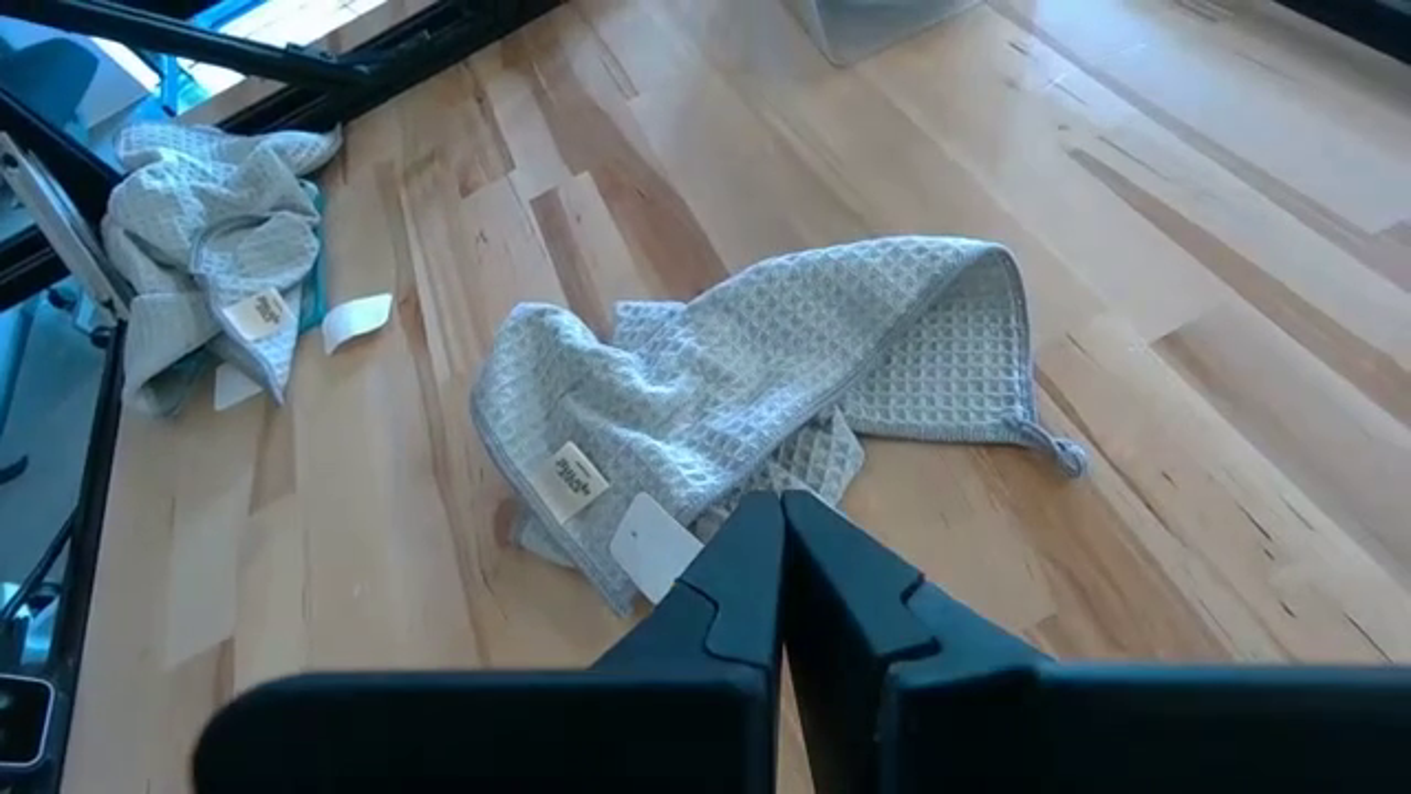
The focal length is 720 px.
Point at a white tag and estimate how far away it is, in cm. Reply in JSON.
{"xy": [653, 548], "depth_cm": 27.5}
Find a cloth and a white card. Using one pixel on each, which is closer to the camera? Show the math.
Cloth: pixel (860, 338), depth ≈ 31.7 cm
White card: pixel (256, 316), depth ≈ 43.5 cm
Compare the depths: 31.7 < 43.5
Answer: cloth
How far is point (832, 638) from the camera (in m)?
0.075
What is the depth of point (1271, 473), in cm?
25.9
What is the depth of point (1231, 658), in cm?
23.4
